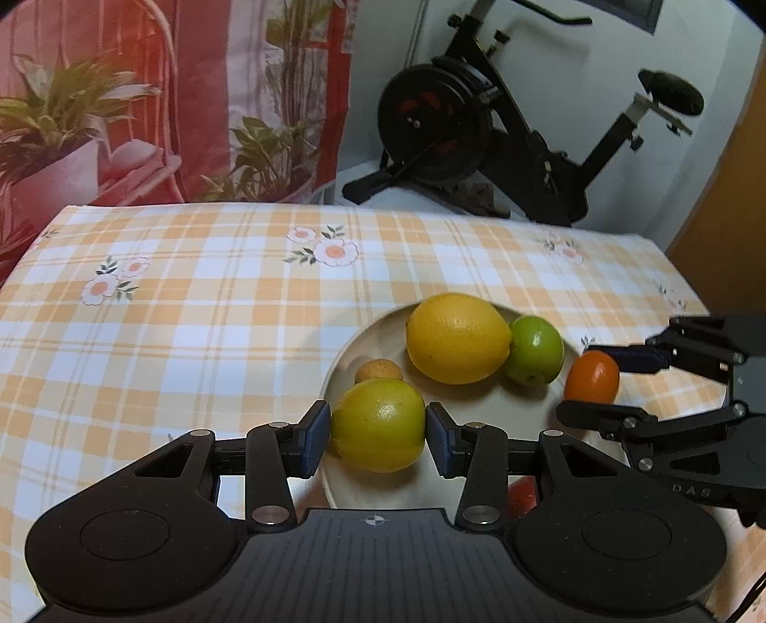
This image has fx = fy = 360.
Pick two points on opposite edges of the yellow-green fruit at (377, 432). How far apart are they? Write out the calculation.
Actual size ≈ 4.1 cm
Edges: (376, 473), (380, 378)
Apparent size = sqrt((380 - 376)^2 + (473 - 378)^2) = 95 px
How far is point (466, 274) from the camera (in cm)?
31.1
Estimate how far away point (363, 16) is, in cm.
94.1
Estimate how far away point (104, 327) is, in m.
0.216
